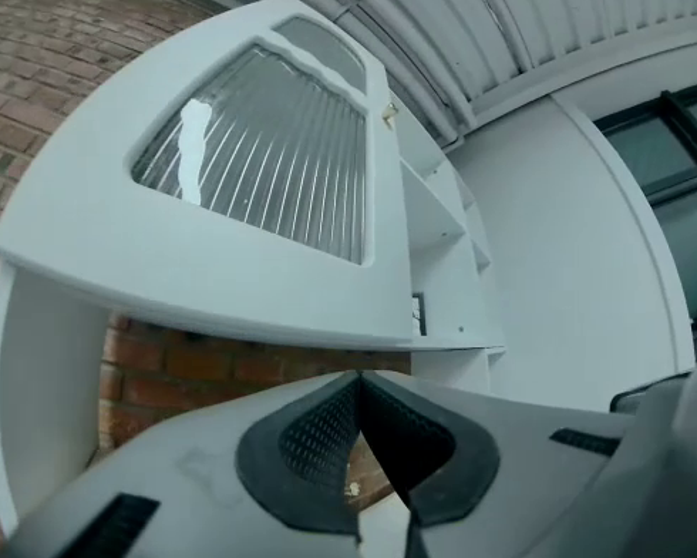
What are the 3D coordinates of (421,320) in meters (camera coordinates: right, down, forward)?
(0.206, 0.120, 0.583)

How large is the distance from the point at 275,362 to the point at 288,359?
30 millimetres

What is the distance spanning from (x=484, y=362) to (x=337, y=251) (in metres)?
0.501

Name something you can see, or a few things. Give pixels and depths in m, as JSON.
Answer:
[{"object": "door", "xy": [263, 144], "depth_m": 0.149}]

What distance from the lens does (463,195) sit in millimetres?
816

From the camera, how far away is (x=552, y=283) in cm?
74.9

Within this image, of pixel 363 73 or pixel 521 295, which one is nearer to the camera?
pixel 363 73

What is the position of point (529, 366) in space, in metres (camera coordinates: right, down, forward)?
(0.781, 0.391, 0.732)

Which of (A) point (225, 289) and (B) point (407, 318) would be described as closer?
(A) point (225, 289)

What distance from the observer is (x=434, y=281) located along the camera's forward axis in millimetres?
602

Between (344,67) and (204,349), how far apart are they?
0.542 metres

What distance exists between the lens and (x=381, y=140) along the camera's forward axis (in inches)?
9.89

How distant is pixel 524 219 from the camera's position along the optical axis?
903mm

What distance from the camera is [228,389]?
1.122ft

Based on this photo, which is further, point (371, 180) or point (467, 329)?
point (467, 329)

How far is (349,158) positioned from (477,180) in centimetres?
135.0

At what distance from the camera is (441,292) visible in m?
0.578

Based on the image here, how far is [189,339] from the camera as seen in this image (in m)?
0.318
